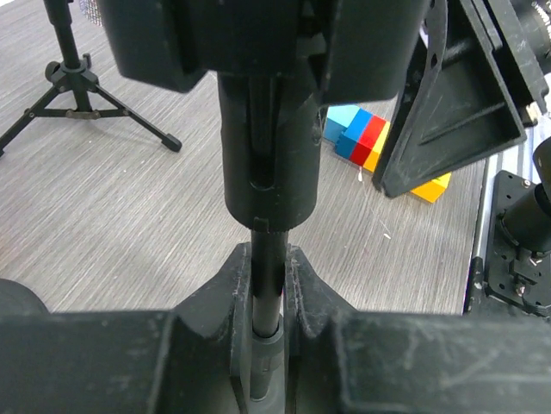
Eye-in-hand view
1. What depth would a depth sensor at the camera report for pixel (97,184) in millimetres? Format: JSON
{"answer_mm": 378}
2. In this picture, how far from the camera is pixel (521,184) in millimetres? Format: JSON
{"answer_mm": 492}
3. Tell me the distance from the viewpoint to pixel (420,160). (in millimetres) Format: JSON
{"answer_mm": 223}
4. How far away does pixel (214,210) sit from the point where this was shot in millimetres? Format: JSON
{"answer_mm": 386}
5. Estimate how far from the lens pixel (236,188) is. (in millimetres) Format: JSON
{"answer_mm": 90}
